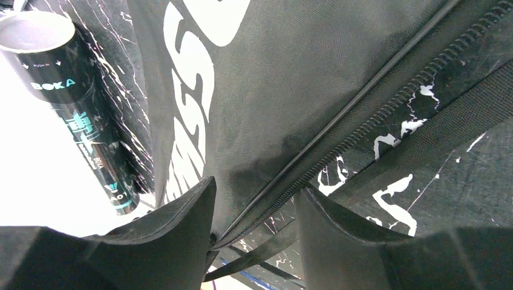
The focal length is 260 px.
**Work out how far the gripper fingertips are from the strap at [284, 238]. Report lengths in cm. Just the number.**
15.2

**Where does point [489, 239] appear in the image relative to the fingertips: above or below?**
below

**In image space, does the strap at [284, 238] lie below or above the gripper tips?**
below

